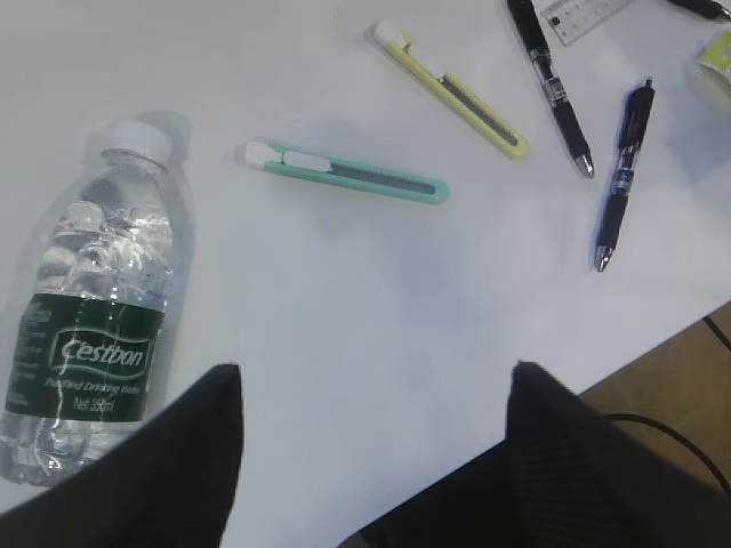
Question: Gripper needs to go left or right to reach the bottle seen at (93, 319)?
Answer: left

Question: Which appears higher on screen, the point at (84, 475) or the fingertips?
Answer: the fingertips

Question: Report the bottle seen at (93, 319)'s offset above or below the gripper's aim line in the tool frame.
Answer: 4.6 cm down

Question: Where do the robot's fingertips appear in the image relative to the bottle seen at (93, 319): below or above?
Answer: below

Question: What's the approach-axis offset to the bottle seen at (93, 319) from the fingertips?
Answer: 12.7 cm

